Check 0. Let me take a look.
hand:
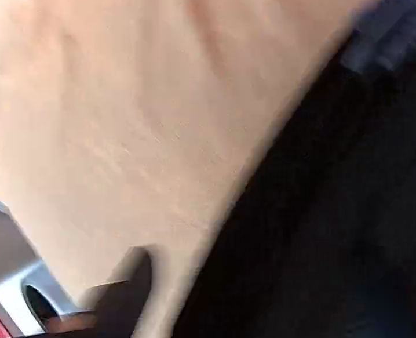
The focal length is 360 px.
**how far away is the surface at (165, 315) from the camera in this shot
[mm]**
approximately 270 millimeters

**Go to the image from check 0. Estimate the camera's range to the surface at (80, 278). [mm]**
approximately 314 millimeters

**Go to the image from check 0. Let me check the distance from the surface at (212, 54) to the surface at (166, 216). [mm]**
approximately 108 millimeters

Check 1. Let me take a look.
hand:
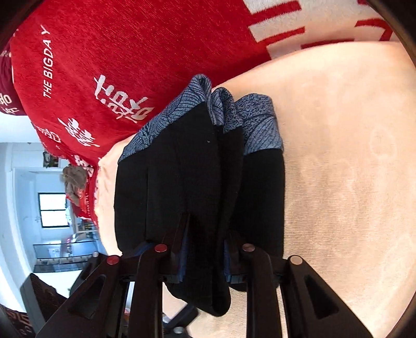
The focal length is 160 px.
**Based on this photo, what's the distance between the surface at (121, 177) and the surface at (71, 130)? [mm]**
approximately 446 millimeters

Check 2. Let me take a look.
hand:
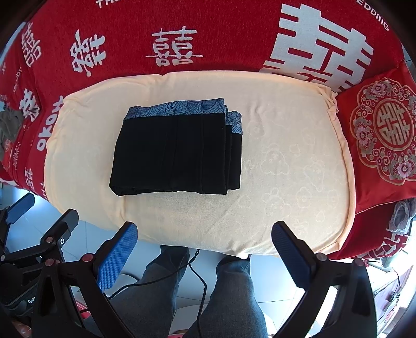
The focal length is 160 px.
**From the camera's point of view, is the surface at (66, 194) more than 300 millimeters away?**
yes

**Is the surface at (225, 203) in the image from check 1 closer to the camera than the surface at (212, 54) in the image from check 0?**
yes

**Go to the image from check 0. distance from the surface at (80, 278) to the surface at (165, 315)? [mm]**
approximately 98 millimeters

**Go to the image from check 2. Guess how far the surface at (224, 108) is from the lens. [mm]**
approximately 286 millimeters

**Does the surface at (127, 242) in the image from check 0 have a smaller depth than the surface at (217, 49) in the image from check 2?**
yes

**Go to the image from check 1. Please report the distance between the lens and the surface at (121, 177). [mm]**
approximately 212 millimeters

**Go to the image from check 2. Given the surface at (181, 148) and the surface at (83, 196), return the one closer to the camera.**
the surface at (181, 148)

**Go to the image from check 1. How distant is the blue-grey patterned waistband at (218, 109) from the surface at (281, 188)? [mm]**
approximately 73 millimeters

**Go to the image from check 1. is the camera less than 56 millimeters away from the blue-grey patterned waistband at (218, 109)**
no

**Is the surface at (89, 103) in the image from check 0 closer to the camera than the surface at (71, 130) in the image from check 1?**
yes

